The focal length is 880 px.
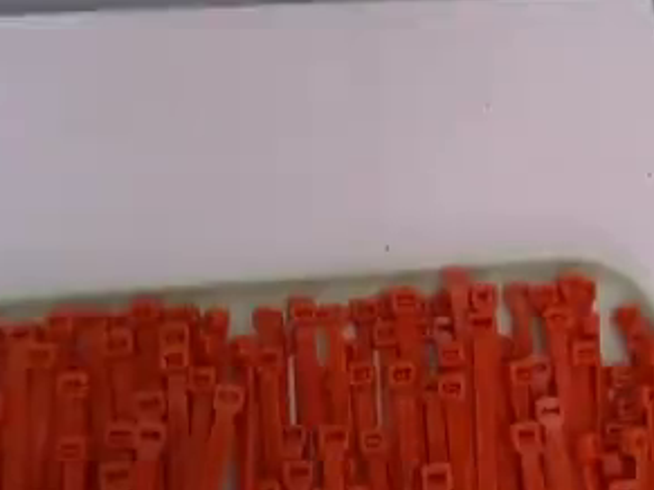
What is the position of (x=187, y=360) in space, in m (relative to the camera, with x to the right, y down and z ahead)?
(-0.043, 0.037, 0.289)

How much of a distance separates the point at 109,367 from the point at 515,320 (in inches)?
5.27

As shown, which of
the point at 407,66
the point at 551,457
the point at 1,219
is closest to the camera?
the point at 551,457

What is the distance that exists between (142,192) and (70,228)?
27 mm

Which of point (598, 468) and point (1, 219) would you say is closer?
point (598, 468)

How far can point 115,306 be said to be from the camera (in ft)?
0.99

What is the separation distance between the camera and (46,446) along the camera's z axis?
0.28 meters

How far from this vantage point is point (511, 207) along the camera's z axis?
32.2 centimetres

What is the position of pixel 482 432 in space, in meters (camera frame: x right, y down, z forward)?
(0.049, 0.060, 0.275)

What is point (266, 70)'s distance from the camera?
1.136ft

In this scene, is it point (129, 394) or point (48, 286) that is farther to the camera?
point (48, 286)

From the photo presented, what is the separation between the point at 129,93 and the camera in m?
0.34

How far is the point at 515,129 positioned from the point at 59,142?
0.550 feet

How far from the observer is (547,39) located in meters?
0.35

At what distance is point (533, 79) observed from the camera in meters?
0.34

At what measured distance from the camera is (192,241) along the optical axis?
0.32 m

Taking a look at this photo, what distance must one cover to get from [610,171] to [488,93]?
0.06m

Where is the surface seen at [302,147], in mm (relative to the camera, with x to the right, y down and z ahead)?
(-8, -36, 333)

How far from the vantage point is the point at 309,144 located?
333 millimetres

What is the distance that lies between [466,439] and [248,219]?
4.36 inches

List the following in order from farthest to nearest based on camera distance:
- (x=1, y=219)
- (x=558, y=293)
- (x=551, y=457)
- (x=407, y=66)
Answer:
1. (x=407, y=66)
2. (x=1, y=219)
3. (x=558, y=293)
4. (x=551, y=457)

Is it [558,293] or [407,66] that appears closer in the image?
[558,293]
